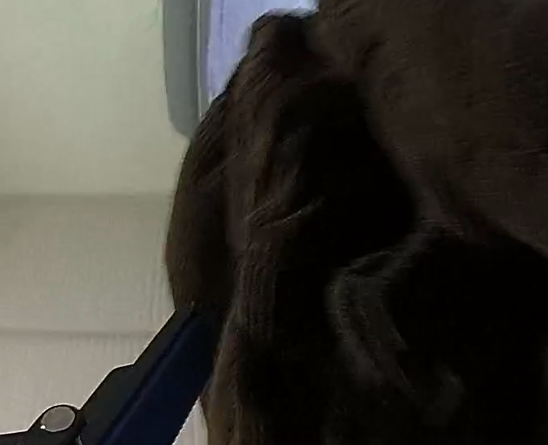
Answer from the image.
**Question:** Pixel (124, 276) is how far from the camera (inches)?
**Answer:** Pixel (124, 276) sits about 90.4 in away.

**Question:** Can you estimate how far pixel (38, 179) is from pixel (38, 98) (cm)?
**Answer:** My estimate is 50.6 cm.

